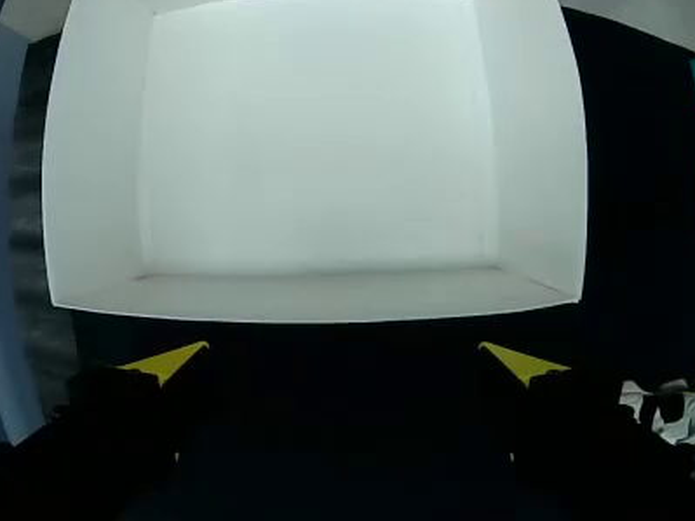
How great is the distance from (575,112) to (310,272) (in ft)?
0.87

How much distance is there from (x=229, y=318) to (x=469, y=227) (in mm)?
241

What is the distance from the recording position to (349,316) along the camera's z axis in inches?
8.89

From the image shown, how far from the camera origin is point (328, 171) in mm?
339

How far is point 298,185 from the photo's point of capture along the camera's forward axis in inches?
13.41

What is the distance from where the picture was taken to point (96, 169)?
26.2 cm

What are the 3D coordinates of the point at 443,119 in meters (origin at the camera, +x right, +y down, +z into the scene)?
(0.095, -0.136, 0.333)

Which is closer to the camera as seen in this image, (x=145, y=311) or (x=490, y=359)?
(x=490, y=359)

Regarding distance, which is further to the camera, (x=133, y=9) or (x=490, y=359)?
(x=133, y=9)

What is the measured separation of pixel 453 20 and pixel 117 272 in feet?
1.40

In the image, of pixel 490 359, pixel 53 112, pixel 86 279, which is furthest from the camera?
pixel 86 279

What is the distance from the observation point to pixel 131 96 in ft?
0.99

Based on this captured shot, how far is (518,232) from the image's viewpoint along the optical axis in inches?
12.07

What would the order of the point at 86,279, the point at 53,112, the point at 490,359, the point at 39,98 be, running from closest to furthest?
the point at 490,359
the point at 53,112
the point at 86,279
the point at 39,98

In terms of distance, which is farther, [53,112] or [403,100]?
[403,100]

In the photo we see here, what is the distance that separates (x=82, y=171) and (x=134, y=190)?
9.1 cm

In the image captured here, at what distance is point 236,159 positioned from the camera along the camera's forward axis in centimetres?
33.6

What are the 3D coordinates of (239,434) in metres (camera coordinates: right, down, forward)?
(-0.121, 0.202, 0.376)

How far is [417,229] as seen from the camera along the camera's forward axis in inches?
13.68

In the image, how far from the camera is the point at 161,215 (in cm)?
34.3

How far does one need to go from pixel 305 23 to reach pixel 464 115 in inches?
7.41

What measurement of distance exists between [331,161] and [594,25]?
388mm

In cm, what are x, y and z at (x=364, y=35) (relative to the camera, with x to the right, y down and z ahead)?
(1.8, -22.4, 31.9)
